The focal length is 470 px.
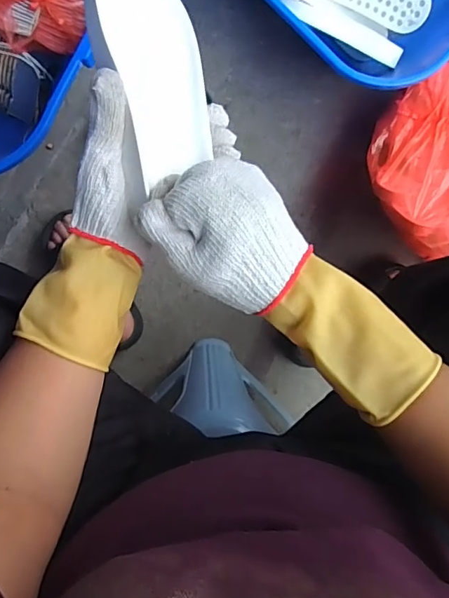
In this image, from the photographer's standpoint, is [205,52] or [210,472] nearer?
[210,472]

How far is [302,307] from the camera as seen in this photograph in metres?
0.348

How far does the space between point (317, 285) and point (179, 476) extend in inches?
6.89

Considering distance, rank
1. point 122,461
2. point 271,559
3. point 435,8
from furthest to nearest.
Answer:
point 435,8 → point 122,461 → point 271,559

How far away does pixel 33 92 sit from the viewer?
2.240ft

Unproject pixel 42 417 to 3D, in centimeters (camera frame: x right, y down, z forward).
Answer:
(-13.1, 8.4, 34.3)

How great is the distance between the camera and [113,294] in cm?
38.2

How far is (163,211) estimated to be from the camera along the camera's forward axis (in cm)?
34.8

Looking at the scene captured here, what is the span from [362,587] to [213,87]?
0.823 meters

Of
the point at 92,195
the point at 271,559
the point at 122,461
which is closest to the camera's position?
the point at 271,559

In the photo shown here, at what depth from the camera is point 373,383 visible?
33.7 centimetres

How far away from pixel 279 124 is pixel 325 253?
0.256 m

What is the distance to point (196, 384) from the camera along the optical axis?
67.1 cm

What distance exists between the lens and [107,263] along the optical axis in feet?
1.255

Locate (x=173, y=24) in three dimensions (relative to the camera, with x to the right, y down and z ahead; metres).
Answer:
(-0.046, -0.247, 0.401)

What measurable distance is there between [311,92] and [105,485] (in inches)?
29.28

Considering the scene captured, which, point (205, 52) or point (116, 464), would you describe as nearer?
point (116, 464)

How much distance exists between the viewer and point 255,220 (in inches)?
13.30

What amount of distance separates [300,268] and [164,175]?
0.138 meters

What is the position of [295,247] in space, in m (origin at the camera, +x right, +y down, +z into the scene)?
(0.053, -0.040, 0.355)

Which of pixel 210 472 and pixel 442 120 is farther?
pixel 442 120

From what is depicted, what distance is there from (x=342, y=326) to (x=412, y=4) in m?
0.709

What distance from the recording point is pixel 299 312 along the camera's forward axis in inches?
13.73
